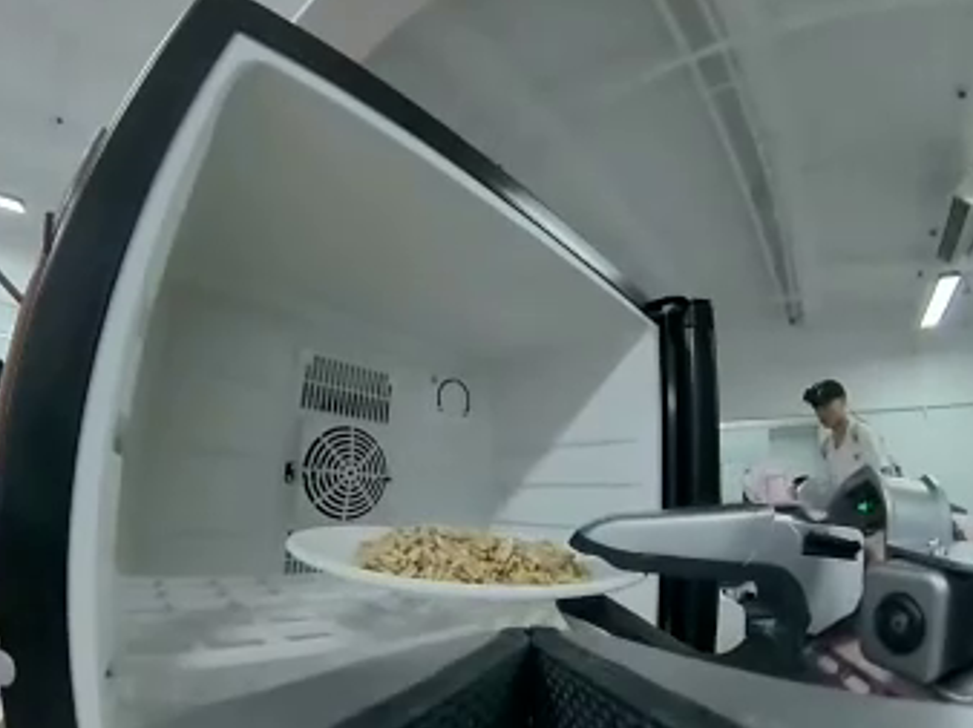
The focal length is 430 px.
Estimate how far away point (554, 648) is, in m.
0.098
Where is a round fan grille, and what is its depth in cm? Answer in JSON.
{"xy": [344, 473], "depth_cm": 35.2}
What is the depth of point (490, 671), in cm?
9.2
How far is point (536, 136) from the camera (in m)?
2.542
